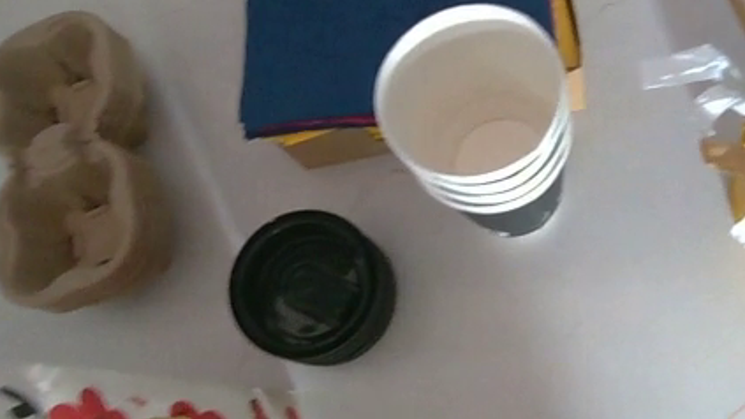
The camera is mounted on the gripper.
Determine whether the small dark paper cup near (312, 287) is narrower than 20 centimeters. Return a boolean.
true
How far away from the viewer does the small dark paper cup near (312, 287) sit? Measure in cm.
42.2 centimeters
